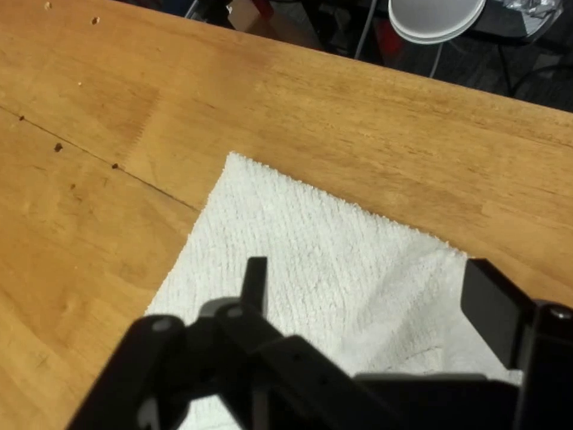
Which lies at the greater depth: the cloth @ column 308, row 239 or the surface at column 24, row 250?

My answer is the surface at column 24, row 250.

